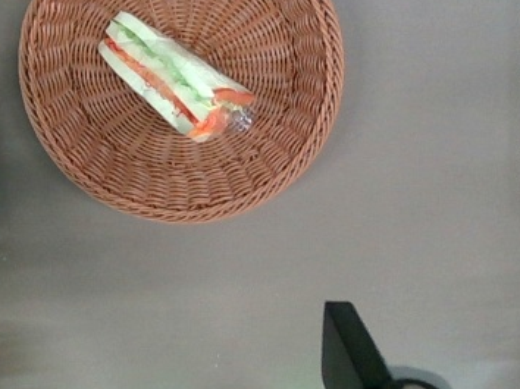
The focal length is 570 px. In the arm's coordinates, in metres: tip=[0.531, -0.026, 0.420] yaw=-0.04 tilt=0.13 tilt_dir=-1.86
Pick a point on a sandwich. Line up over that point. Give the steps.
Sandwich: at (174, 80)
Going straight down, the gripper lands at: (196, 83)
Error right in the image ≈ -0.018 m
Error up in the image ≈ 0.000 m
Image right, in the arm's axes = (cos(yaw), sin(yaw)) = (cos(-0.04), sin(-0.04)) = (0.999, -0.040)
Image up, in the arm's axes = (-sin(yaw), cos(yaw)) = (0.040, 0.999)
Move = error right * image right + error up * image up = -0.018 * (0.999, -0.040) + 0.000 * (0.040, 0.999) = (-0.018, 0.001) m
Goal = tip + move = (0.531, -0.026) + (-0.018, 0.001) = (0.513, -0.025) m
Distance to move = sqrt((-0.018)^2 + 0.001^2) = 0.018 m
Lined up to begin with (within 0.02 m)? 0.018 < 0.02, so yes
